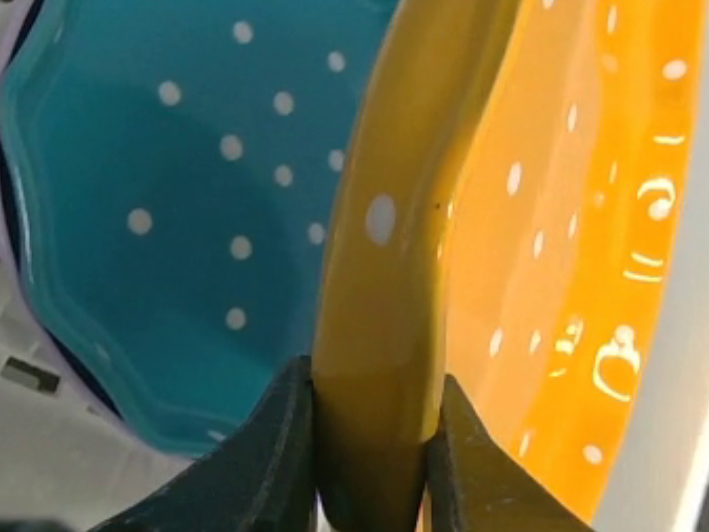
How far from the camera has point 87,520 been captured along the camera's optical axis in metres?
0.279

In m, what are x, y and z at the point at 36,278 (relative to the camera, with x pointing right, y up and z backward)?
(-0.081, -0.003, -0.218)

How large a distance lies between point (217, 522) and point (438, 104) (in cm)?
6.3

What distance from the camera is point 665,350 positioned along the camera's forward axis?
28.5 centimetres

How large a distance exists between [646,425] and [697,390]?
0.069 ft

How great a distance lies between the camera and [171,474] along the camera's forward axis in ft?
0.978

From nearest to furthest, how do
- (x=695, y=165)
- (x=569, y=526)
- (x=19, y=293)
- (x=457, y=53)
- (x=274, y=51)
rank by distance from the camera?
(x=569, y=526) < (x=457, y=53) < (x=19, y=293) < (x=274, y=51) < (x=695, y=165)

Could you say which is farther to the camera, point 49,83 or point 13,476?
point 13,476

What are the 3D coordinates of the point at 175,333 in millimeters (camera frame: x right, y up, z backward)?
(-55, -21, -258)

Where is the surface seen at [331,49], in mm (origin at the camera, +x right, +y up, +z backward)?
(-8, 78, -302)

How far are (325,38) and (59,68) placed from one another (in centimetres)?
10.2

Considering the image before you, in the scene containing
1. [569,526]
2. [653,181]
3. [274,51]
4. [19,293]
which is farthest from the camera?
[274,51]

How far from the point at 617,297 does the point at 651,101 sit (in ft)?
0.206

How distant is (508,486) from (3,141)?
6.87 inches

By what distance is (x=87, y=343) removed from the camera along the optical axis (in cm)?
22.5

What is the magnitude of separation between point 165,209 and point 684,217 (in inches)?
7.43

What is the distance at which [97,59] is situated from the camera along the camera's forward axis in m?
0.243

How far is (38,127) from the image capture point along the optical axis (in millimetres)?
227

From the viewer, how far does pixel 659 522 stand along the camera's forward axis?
25.9 centimetres

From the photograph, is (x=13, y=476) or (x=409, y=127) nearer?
(x=409, y=127)

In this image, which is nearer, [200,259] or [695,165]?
[200,259]

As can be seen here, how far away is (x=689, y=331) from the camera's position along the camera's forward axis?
282mm

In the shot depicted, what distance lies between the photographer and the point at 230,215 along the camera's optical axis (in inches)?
10.82
